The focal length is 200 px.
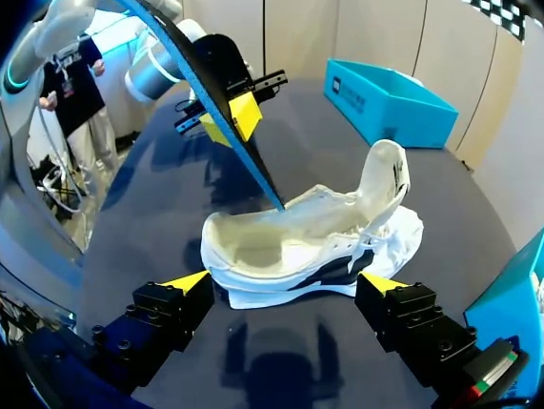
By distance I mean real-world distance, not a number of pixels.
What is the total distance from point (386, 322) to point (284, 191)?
286 millimetres

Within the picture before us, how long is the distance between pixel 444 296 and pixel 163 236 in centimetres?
45.5

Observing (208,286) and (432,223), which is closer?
(208,286)

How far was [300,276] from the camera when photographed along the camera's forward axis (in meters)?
0.168

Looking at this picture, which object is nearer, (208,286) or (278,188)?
(208,286)

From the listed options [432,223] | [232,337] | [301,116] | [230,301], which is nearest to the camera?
[232,337]

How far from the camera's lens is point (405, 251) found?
202 mm

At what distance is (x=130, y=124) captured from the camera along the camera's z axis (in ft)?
5.820

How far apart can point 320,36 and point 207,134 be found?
1.552 metres

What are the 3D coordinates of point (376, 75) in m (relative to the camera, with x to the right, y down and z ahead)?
(0.396, -0.500, 0.581)

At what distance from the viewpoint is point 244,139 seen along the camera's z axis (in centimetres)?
13.5

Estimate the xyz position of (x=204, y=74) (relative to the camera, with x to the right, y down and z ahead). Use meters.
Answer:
(-0.045, -0.082, 0.103)

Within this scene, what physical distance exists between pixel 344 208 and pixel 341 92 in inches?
18.97

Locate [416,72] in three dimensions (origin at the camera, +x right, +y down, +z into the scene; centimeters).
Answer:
(136.0, -126.9, 122.8)

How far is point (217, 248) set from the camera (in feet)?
0.515

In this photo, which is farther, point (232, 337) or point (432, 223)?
point (432, 223)

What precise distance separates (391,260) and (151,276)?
32.6cm

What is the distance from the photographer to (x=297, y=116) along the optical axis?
0.518 meters

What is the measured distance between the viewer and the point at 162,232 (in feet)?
0.963

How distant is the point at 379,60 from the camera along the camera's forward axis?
130.0cm

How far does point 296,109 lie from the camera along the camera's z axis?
0.552 meters

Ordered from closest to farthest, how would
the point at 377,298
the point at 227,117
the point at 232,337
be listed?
1. the point at 377,298
2. the point at 227,117
3. the point at 232,337

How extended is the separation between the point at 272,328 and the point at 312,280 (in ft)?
0.270
